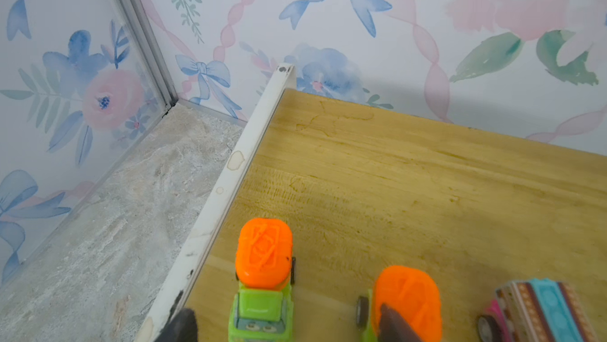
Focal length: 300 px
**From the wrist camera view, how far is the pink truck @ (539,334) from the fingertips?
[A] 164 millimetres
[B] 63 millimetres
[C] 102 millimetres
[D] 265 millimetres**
C

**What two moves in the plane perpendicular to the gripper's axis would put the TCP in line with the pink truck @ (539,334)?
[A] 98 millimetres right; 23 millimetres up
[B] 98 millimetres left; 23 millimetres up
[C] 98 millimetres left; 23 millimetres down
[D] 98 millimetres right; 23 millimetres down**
D

